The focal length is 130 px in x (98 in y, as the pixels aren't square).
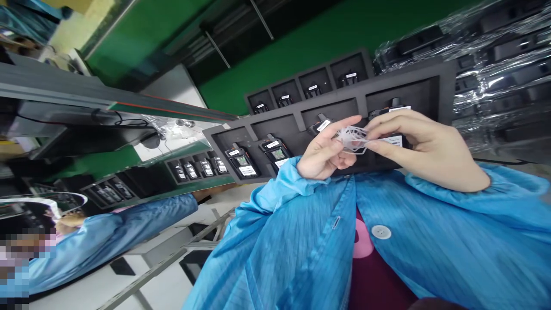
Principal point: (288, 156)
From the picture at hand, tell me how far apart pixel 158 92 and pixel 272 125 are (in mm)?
896

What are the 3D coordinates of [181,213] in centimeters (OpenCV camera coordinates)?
(-82.7, 58.9, 104.6)

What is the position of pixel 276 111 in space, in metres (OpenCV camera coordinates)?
(-0.023, -0.121, 0.275)

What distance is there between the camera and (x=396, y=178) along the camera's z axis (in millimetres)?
232

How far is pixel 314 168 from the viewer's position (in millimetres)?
200

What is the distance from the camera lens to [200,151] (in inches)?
29.87

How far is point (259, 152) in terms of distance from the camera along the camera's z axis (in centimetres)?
35.9

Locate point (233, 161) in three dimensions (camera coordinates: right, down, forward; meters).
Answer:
(-0.148, 0.018, 0.368)

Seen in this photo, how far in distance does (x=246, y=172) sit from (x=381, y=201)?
0.32 meters

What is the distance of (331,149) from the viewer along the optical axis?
164mm

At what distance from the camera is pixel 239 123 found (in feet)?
1.01

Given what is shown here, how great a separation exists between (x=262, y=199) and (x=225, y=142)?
0.724 feet

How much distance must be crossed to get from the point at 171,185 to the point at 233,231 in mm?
955

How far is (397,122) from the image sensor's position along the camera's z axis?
0.14 meters

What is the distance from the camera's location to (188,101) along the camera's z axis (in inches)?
27.63

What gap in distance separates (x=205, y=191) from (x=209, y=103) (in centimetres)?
115.6

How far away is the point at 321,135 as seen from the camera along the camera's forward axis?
0.21 m

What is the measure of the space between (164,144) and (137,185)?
0.35 m
